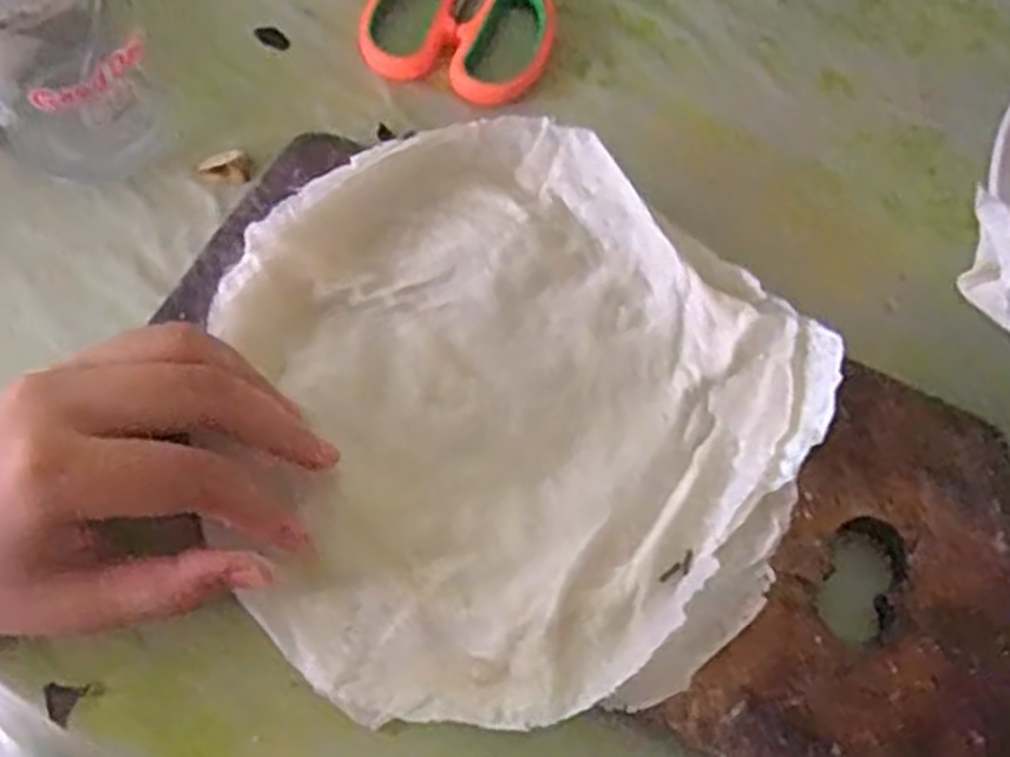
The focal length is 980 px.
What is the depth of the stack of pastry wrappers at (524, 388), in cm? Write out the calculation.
Edge pixels: (212, 335), (837, 335)
Real span ~ 20.2 cm
Span in pixels = 837 - 212 = 625 px
Depth = focal length * real span / span in pixels = 980 * 20.2 / 625 = 31.7 cm
